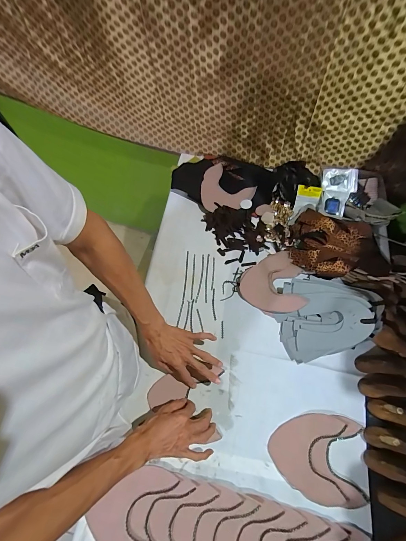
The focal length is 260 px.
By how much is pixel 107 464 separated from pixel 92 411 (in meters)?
0.12

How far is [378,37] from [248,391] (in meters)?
0.86

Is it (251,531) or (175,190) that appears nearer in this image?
(251,531)

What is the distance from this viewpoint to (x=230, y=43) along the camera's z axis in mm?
691

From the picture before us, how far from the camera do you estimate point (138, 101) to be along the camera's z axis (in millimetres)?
906

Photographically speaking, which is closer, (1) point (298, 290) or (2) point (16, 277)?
(2) point (16, 277)

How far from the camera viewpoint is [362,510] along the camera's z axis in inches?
20.50

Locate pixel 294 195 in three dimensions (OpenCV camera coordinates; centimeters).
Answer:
(27.2, -22.0, 78.4)

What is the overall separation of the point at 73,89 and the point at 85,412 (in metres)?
1.05

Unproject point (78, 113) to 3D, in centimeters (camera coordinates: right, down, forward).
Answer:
(-46.7, -58.4, 98.9)

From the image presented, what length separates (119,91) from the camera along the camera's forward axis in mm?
888

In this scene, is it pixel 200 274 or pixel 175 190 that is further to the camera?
pixel 175 190

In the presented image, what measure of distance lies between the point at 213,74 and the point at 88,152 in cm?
76.6

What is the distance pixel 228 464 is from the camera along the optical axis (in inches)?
21.38

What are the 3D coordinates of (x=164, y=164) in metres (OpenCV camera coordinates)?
(-0.174, -0.469, 1.173)

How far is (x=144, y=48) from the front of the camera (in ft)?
2.46

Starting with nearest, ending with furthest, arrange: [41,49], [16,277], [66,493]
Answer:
1. [16,277]
2. [66,493]
3. [41,49]

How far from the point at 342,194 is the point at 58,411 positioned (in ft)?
2.87

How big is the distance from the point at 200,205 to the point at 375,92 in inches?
21.56

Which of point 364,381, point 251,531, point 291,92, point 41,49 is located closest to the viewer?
point 251,531

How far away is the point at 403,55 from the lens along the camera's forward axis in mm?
628

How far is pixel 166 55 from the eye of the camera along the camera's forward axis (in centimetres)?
75.6

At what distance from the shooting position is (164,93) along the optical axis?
860mm
